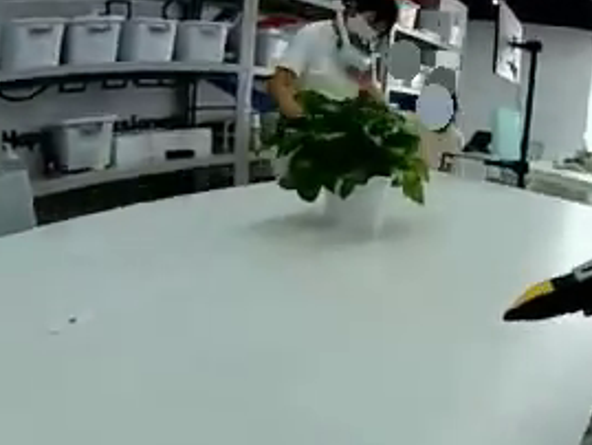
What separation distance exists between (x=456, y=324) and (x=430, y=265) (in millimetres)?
148

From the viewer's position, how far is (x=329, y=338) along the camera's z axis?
1.457 ft

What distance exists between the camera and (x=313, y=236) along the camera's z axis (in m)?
0.710

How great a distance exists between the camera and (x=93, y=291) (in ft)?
1.904

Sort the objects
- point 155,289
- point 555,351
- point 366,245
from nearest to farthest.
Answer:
1. point 555,351
2. point 155,289
3. point 366,245

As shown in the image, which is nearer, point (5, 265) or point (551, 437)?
point (551, 437)

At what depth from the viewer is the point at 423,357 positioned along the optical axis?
15.81 inches

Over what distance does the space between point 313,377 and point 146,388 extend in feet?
0.499

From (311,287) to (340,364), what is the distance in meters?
0.157

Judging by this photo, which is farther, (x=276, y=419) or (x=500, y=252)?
(x=500, y=252)

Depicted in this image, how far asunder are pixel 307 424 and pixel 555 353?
0.835 ft

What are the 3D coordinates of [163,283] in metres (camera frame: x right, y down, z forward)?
(-0.172, 0.072, 0.588)

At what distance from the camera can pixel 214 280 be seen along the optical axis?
585mm

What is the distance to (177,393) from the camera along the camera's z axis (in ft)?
1.243

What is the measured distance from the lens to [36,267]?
689mm

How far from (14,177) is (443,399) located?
1029 mm

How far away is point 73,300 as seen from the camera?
56.5 cm

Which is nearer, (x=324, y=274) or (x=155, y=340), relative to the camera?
(x=155, y=340)

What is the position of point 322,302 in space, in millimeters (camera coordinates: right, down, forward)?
(29, 89, 513)

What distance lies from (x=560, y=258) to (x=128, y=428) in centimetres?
59.5

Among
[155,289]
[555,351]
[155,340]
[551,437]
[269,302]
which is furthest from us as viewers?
[155,289]

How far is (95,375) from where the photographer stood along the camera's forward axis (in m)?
0.408

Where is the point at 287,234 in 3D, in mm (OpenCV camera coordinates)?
(-14, 18, 722)
